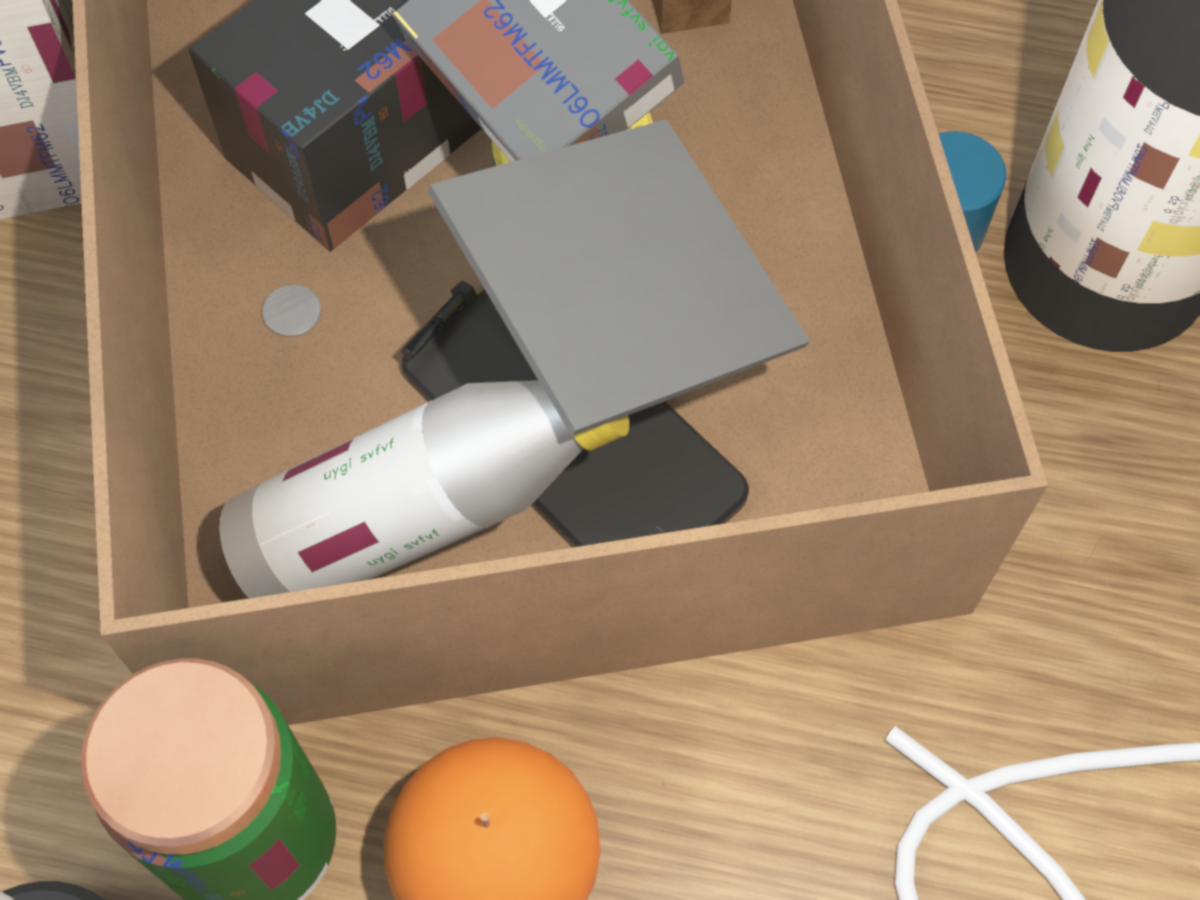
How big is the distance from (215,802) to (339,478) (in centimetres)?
13.8

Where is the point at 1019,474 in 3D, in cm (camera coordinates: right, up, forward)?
(13.7, -0.8, 54.8)

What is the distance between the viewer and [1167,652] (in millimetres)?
637

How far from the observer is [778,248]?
2.331ft

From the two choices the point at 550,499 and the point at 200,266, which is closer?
the point at 550,499

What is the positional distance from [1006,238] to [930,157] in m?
0.131

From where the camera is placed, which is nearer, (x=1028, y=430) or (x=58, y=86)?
(x=1028, y=430)

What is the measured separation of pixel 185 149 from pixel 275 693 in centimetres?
26.8

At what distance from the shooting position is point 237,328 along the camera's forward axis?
69.4cm

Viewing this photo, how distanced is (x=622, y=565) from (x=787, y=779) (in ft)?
0.433

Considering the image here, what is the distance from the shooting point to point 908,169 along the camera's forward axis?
2.041 feet

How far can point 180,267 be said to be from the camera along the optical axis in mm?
706

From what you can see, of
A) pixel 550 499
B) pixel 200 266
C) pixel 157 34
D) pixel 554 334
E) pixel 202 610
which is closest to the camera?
pixel 202 610

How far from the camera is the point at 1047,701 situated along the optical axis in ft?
2.062

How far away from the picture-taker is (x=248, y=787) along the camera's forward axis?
491mm

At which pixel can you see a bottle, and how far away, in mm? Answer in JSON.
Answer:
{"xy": [402, 489], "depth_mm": 579}

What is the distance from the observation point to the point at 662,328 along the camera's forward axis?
581mm

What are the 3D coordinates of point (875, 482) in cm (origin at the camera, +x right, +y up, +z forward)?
(10.9, -1.3, 66.4)

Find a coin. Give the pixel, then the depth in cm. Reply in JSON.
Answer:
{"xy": [291, 311], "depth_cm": 69.5}
